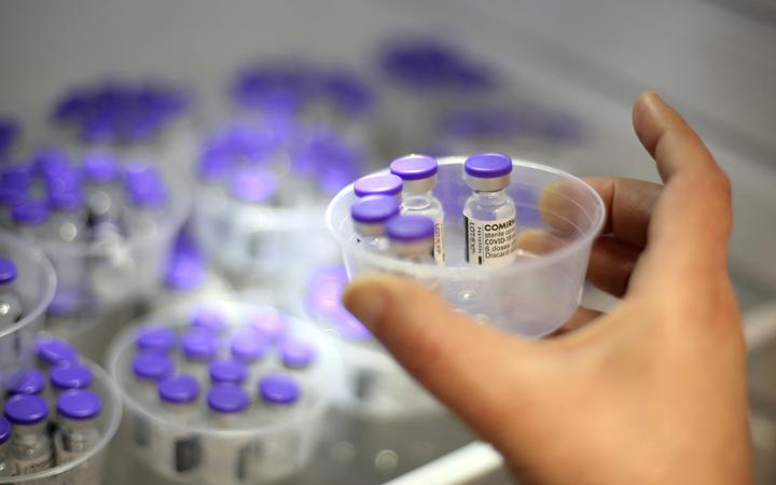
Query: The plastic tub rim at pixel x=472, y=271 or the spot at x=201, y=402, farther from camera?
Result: the spot at x=201, y=402
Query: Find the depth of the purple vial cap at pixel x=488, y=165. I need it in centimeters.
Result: 42.4 cm
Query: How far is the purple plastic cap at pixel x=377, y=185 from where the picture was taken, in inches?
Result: 16.6 in
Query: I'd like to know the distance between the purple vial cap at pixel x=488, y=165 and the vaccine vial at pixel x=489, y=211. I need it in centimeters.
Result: 1.9 cm
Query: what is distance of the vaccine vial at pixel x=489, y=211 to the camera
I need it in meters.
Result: 0.436 m
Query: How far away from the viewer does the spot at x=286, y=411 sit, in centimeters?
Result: 50.5 cm
